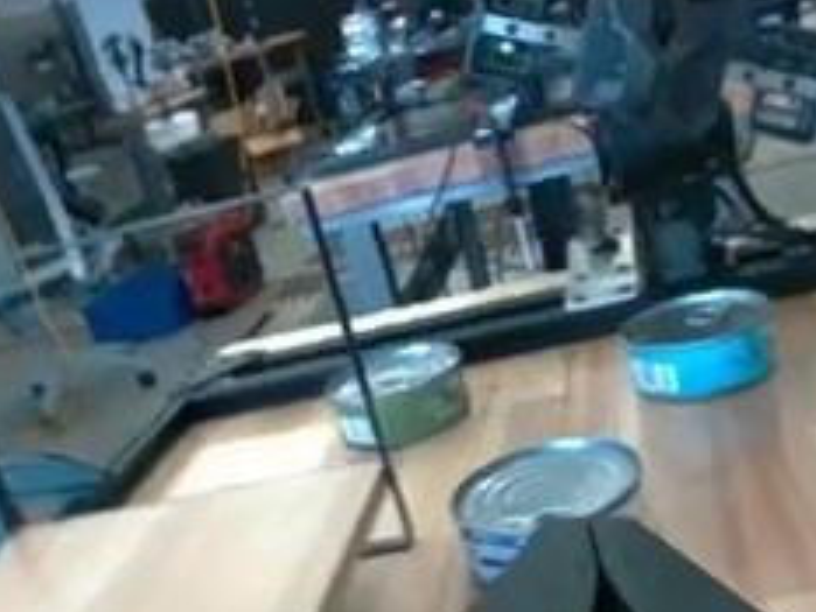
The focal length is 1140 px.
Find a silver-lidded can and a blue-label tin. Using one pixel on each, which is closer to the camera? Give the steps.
Silver-lidded can: at (576, 473), depth ≈ 51.6 cm
Blue-label tin: at (702, 337), depth ≈ 61.2 cm
Compare the depths: 51.6 < 61.2
Closer to the camera: silver-lidded can
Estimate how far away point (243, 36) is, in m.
4.139
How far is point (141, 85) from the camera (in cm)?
418.3
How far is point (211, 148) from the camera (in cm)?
421.6
